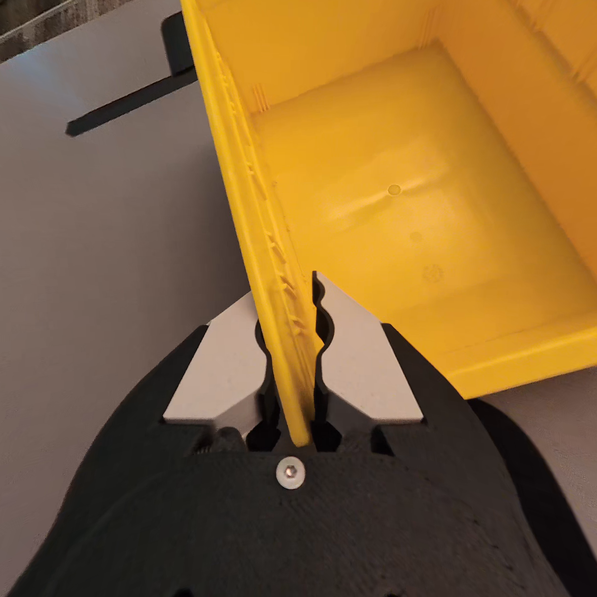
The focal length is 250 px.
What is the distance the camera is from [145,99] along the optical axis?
0.916 ft

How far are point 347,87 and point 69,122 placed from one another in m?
0.317

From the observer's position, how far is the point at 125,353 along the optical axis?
215 millimetres

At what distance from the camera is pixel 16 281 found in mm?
253

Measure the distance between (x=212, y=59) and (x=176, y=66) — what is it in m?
0.200

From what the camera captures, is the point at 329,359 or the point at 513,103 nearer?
the point at 329,359

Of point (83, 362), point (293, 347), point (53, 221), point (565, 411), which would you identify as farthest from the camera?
point (53, 221)

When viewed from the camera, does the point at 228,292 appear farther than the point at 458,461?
Yes

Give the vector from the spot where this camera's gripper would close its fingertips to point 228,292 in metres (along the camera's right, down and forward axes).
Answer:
(-0.059, 0.009, 0.058)

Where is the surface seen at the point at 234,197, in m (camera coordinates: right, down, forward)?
(-0.028, -0.044, 0.110)

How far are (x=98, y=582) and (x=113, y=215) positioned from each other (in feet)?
0.955

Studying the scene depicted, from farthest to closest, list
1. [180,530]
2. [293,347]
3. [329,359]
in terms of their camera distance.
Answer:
[293,347] → [329,359] → [180,530]

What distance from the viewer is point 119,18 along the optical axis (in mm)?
320

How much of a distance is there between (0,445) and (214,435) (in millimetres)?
294

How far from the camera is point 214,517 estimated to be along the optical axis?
44mm

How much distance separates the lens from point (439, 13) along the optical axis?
20.4 centimetres

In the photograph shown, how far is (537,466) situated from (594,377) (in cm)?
7.0

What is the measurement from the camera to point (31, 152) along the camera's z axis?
0.958ft

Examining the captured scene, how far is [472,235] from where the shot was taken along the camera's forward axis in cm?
18.3

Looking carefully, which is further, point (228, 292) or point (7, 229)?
point (7, 229)

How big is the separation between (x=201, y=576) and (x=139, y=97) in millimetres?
398

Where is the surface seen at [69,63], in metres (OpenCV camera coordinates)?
(-0.290, -0.297, 0.317)

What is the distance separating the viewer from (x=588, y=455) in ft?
0.486

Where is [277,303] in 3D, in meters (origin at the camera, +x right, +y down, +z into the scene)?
(-0.009, 0.002, 0.107)

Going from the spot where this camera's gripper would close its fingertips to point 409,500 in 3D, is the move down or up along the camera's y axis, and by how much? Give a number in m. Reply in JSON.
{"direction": "down", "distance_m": 0.052}

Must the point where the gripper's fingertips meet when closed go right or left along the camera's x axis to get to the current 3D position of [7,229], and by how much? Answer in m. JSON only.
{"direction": "left", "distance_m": 0.313}

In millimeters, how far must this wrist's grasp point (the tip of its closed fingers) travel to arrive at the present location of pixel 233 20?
187
